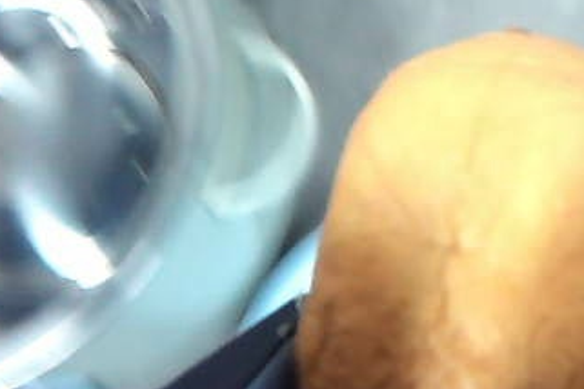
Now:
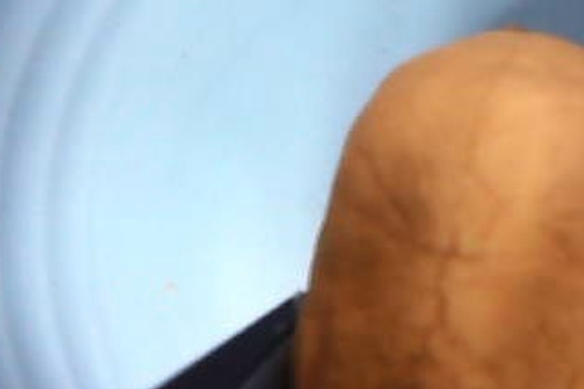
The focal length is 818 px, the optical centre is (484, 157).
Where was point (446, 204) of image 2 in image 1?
moved
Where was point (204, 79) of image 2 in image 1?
hidden
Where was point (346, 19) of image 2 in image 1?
hidden
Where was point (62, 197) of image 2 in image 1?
hidden
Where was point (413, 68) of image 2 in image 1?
moved
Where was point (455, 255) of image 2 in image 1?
moved
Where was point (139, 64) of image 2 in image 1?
hidden
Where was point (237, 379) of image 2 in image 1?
on the gripper
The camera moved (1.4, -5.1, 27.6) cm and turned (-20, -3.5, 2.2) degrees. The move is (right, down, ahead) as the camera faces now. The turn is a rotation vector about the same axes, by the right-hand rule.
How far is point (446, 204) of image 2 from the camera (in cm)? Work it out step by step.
In image 1: it moved, so can't triangulate
Depth ≈ 9.5 cm
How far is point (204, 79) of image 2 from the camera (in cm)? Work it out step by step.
In image 1: hidden, so can't triangulate
Depth ≈ 15.4 cm
